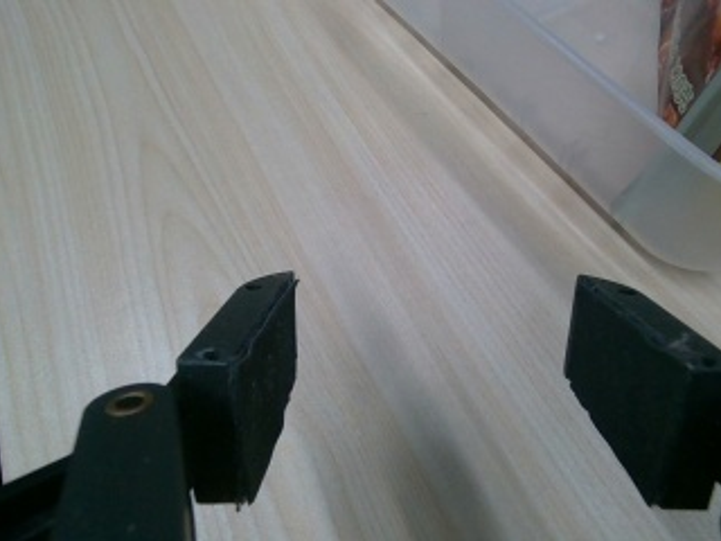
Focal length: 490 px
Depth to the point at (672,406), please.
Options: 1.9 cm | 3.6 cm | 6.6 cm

6.6 cm

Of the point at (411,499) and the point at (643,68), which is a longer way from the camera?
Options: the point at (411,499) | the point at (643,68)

the point at (643,68)

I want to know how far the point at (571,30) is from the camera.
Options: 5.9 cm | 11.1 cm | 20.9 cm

20.9 cm

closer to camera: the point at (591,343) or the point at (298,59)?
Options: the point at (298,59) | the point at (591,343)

the point at (591,343)

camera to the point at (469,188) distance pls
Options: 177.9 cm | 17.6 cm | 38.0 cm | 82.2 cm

17.6 cm

